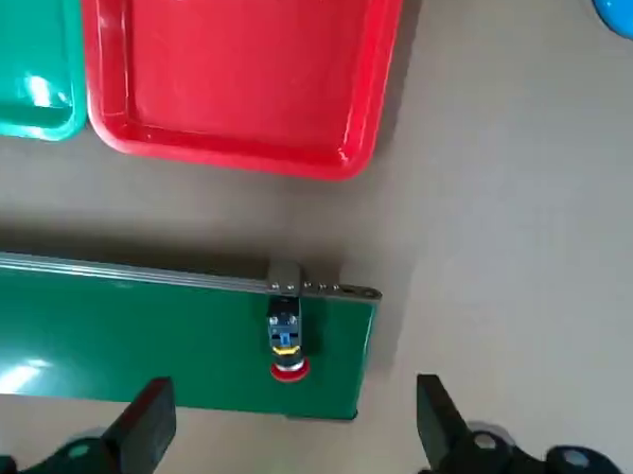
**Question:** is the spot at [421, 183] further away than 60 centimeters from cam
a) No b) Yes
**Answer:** a)

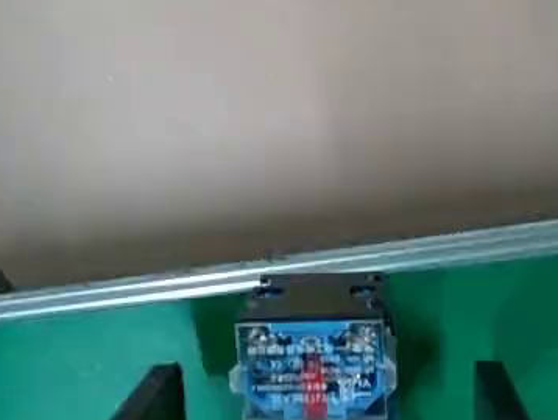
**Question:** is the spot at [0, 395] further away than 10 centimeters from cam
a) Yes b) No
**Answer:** a)

